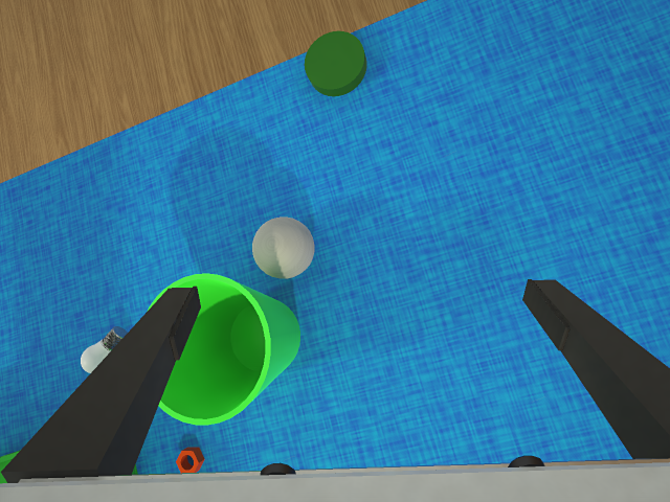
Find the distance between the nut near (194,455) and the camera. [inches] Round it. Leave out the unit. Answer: 12
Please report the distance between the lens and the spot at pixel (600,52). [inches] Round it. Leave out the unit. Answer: 11
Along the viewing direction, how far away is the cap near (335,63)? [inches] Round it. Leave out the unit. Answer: 12
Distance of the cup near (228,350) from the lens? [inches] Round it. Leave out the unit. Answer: 12
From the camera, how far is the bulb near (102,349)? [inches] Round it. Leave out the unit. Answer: 13
